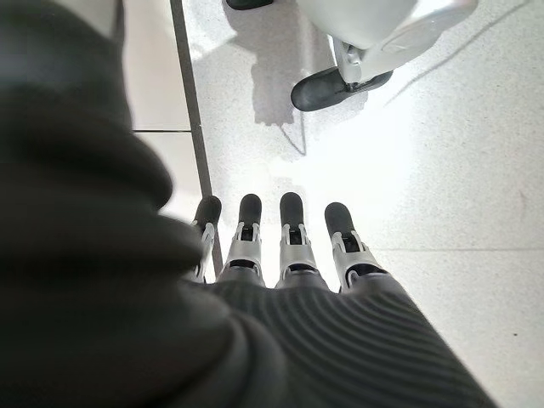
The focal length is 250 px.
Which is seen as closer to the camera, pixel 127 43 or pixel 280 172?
pixel 127 43

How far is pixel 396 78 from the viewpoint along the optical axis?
1.444 ft

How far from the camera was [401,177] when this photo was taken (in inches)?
18.79

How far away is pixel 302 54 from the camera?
463 millimetres

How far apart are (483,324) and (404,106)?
0.46 m

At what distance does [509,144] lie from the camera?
425 millimetres

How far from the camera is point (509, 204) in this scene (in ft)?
1.47

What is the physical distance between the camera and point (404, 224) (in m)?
0.50

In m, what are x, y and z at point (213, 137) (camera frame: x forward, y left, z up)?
(0.507, 0.073, 0.138)

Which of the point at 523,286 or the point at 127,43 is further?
the point at 523,286

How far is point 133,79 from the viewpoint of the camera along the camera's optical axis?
329 millimetres

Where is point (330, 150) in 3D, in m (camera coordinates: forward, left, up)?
(0.490, -0.155, 0.108)

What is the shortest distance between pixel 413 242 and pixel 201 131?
0.48 m

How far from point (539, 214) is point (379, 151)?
30.2 centimetres

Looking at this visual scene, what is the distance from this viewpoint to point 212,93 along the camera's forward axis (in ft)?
1.62

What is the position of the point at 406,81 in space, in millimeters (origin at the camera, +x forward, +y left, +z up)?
(438, -271, 216)

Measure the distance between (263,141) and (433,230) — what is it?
372 mm

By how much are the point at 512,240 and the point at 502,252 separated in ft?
0.09

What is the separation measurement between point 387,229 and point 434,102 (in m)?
0.24

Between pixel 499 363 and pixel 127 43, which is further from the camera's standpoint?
pixel 499 363

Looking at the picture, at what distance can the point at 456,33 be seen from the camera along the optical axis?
0.40m
